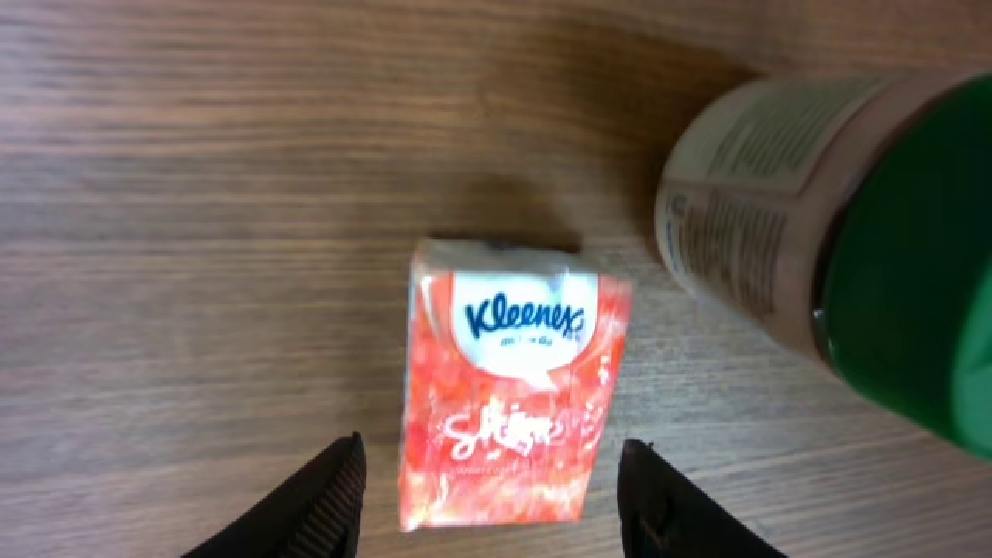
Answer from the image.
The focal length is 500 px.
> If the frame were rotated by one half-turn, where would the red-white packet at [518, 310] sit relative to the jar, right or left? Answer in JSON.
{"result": "right"}
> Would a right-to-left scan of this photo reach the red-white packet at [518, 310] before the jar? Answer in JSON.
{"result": "no"}
